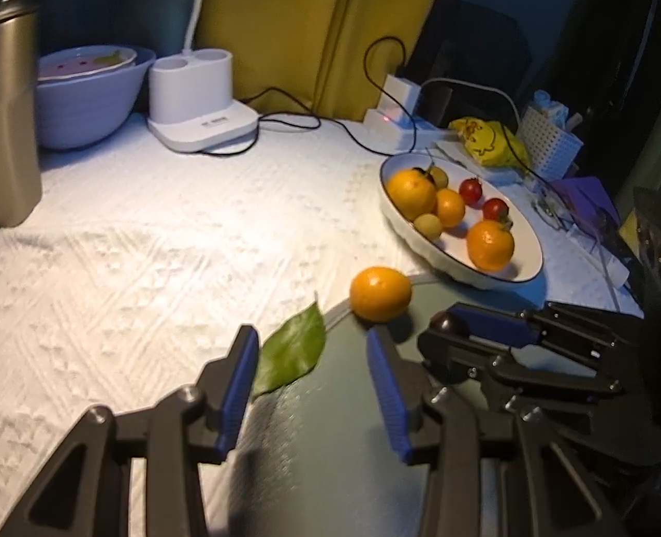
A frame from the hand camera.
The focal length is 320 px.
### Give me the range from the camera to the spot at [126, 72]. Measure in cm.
18.4

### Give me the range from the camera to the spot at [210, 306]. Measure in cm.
16.6

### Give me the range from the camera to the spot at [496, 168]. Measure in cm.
39.1

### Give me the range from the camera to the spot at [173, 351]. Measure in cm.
14.1

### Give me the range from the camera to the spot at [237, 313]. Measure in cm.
16.9

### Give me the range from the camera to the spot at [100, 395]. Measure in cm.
11.2

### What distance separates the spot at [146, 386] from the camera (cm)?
12.5

